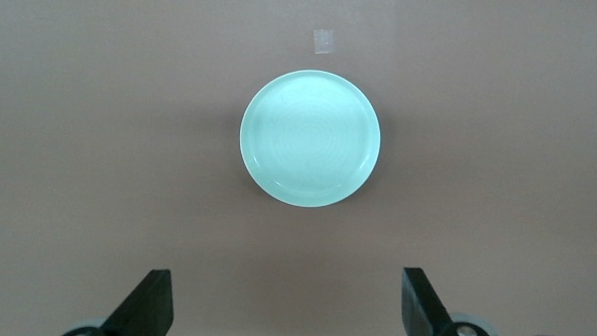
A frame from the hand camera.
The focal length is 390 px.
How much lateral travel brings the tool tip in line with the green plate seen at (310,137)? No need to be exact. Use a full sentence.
The left/right gap between the gripper fingers and the green plate measures 7 mm to the right.
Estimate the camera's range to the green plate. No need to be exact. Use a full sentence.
In this image, the depth of the green plate is roughly 527 mm.
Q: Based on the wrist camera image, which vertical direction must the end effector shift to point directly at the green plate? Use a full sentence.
To line up on the green plate, the camera view shows the gripper should go up.
